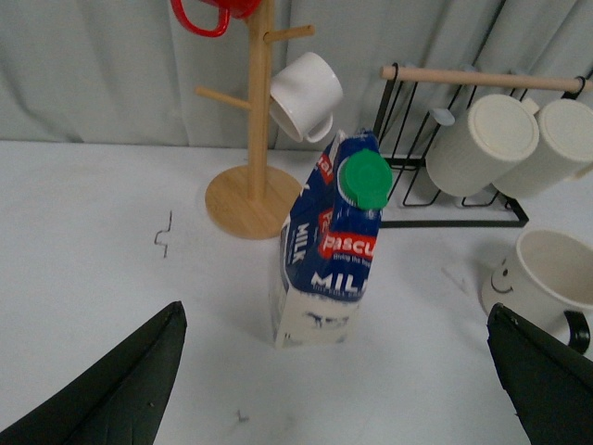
Trimming a strip off just one side edge, which side, left or right, would you crop to cut out the cap at (x=365, y=173) but keep the wooden mug tree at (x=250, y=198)?
right
If you moved straight from the lens to each object at the same pace, which trip, to the cup or the cap at (x=365, y=173), would be slower?
the cup
Does a push to the left in the image carry the wooden mug tree away from or toward the cap at (x=365, y=173)?
away from
